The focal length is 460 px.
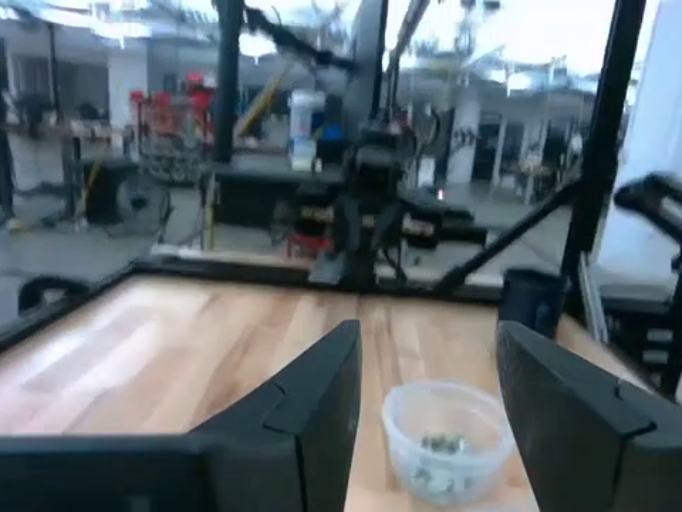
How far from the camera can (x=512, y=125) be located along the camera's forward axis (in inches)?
146.00

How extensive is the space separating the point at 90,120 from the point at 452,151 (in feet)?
9.904

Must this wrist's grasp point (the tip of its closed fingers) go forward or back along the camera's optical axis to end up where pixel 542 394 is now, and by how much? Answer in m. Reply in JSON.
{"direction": "back", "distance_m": 0.030}

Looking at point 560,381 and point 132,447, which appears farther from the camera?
point 560,381

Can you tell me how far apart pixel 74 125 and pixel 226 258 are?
375.0cm

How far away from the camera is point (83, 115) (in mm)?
4029

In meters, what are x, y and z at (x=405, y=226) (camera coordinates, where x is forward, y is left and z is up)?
(0.588, -0.084, 0.037)

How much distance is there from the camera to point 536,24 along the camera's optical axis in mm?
3513

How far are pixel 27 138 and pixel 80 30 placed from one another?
96.2 centimetres

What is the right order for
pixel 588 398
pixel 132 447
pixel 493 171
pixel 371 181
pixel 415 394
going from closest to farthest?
pixel 132 447 → pixel 588 398 → pixel 415 394 → pixel 371 181 → pixel 493 171

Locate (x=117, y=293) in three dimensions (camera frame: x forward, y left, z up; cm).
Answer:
(68.8, 31.6, -5.4)

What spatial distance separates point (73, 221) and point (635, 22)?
378.5 cm

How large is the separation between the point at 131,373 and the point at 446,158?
11.924ft

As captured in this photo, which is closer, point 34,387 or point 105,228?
point 34,387

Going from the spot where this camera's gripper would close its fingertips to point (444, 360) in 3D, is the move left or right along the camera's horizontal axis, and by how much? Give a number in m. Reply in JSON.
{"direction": "right", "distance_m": 0.109}

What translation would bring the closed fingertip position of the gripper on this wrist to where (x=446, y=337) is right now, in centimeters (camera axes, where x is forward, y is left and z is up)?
(51.8, -12.6, -9.3)

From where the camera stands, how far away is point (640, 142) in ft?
9.895

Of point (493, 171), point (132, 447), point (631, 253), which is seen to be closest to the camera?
point (132, 447)

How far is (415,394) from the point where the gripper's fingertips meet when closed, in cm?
31.9

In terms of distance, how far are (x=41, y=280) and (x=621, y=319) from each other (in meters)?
0.878

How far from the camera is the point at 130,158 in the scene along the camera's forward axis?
3619 millimetres

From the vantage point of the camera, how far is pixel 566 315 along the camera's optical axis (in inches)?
29.35

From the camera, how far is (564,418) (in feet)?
0.229

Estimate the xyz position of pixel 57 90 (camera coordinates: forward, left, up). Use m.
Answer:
(3.986, 2.289, 1.346)

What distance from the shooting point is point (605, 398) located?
0.210 ft

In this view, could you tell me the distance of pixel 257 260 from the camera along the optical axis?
0.838 m
